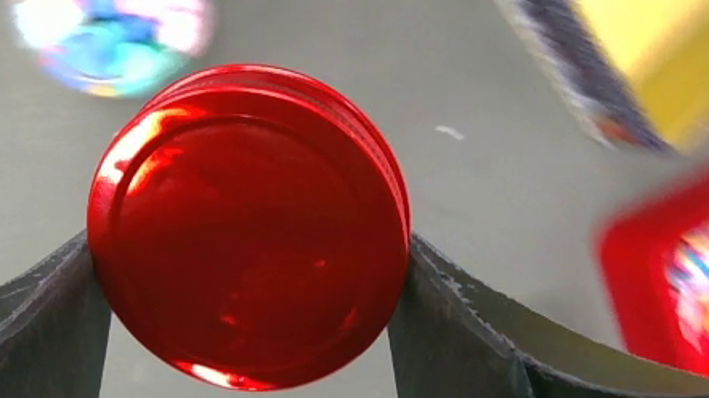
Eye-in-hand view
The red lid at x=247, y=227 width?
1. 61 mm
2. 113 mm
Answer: 1. 61 mm
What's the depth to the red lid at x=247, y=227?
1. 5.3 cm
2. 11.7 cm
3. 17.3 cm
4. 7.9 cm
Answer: 2. 11.7 cm
